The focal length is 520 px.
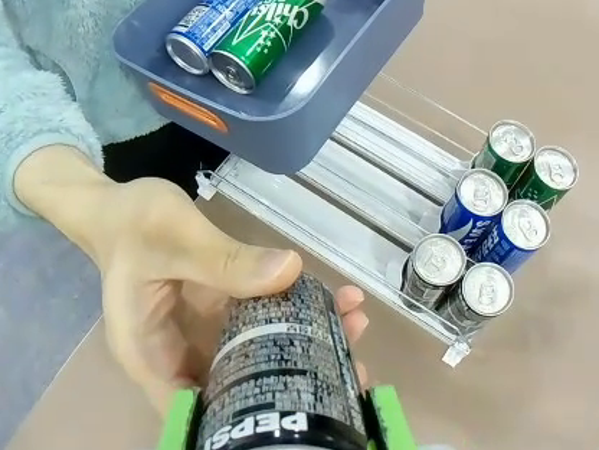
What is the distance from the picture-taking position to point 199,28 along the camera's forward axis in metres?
0.439

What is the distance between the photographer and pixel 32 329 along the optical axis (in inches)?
58.26

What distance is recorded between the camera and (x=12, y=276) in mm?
1551

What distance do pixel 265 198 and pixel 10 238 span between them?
1361 mm

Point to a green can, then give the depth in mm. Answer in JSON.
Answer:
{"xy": [278, 25], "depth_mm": 442}

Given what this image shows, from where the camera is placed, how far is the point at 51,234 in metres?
1.612

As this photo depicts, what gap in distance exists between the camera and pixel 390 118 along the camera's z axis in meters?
0.688

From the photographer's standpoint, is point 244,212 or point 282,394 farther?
point 244,212

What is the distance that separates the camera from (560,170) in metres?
0.495

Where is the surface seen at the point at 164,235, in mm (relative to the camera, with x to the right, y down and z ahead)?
(-57, 4, 214)

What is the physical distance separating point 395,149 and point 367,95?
0.313 ft

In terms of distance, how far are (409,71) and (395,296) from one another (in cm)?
33.5

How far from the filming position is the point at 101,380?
568mm

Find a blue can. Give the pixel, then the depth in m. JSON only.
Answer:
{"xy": [228, 10], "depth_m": 0.449}

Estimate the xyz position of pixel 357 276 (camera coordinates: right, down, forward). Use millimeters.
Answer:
(68, 59, 598)

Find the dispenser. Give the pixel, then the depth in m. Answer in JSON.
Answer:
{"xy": [344, 182], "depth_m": 0.647}

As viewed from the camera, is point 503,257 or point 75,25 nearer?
point 75,25

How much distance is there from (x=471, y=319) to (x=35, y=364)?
1414 mm

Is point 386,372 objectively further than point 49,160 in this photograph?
Yes

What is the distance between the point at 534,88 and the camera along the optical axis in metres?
0.706
